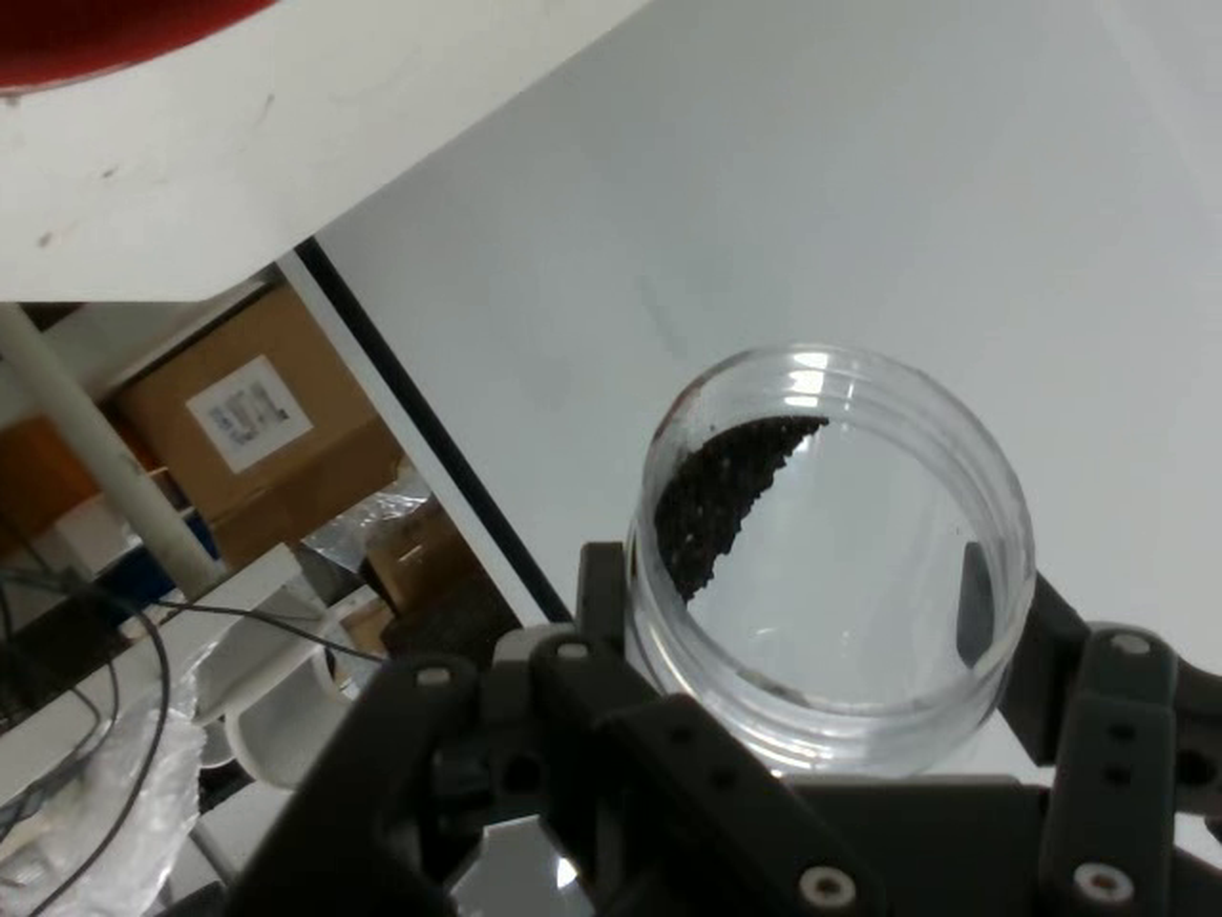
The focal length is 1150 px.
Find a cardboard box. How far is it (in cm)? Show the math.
Position in the image: (256, 415)
Endpoints: (199, 338), (323, 522)
Apparent span = √((323 − 199)² + (522 − 338)²) = 222 px
Physical span ≈ 23.8 cm
Depth = focal length × physical span / apparent span = 1150 × 23.8 / 222 = 123.3 cm
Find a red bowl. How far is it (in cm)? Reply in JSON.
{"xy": [52, 39], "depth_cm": 20.0}
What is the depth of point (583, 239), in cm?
103.9
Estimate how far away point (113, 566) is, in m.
1.200
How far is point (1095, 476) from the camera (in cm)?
99.6
